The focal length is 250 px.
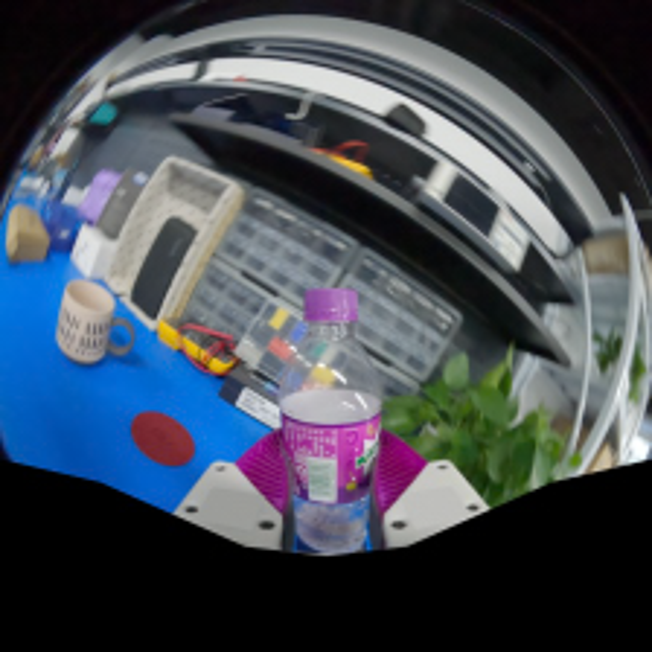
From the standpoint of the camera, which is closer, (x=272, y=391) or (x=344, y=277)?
(x=272, y=391)

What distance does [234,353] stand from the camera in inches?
19.24

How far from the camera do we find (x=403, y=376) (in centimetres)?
53.7

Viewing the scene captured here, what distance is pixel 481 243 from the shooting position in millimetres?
354

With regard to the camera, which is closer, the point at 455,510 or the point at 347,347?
the point at 455,510

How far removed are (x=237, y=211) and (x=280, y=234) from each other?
4.58 inches

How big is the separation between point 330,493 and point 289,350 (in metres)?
0.380

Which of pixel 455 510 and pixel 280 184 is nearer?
pixel 455 510

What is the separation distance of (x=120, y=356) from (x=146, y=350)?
0.234 ft

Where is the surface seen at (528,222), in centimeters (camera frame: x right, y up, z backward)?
(73.2, 37.2, -64.0)

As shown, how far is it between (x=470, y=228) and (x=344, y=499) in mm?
403

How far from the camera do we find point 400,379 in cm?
53.7

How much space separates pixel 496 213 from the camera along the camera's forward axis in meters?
0.326

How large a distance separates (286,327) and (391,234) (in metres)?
0.306

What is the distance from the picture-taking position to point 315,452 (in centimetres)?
10.7

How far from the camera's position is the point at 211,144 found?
0.500m

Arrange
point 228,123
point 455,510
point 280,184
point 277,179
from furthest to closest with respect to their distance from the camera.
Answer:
1. point 280,184
2. point 277,179
3. point 228,123
4. point 455,510

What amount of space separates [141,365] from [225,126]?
0.484 metres

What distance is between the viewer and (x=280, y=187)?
26.08 inches

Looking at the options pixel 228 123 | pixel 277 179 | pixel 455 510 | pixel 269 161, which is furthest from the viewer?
pixel 277 179

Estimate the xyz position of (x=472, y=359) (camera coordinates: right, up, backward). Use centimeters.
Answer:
(45.7, -10.8, -70.1)

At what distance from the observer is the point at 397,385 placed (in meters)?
0.543

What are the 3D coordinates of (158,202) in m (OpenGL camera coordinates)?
(-0.430, 0.313, -0.484)
